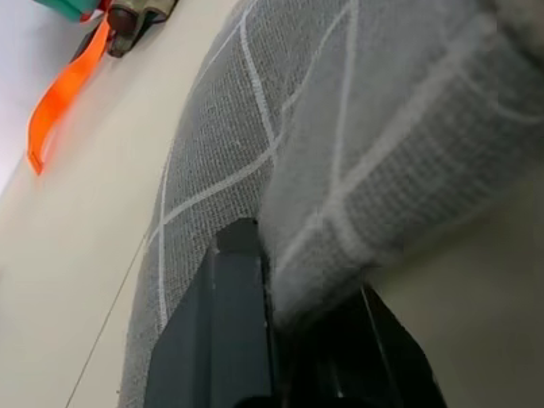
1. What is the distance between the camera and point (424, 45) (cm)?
6.9 centimeters
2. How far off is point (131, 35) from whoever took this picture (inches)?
17.6 inches
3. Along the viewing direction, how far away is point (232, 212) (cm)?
10.7 centimeters
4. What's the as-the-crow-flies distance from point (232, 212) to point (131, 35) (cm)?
38.6 centimeters
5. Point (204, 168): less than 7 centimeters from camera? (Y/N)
N
